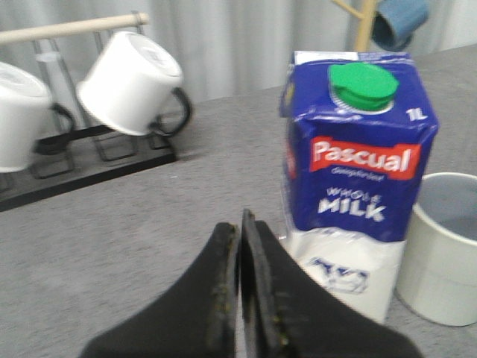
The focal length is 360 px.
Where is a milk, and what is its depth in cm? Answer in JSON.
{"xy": [357, 187], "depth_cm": 19.9}
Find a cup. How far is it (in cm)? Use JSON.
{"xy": [441, 250], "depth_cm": 24.3}
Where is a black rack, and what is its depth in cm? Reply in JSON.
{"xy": [90, 159], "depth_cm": 50.2}
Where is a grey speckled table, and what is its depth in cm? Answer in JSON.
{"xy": [135, 224], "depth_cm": 40.0}
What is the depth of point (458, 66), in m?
0.74
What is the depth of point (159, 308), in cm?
6.8
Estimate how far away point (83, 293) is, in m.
0.33
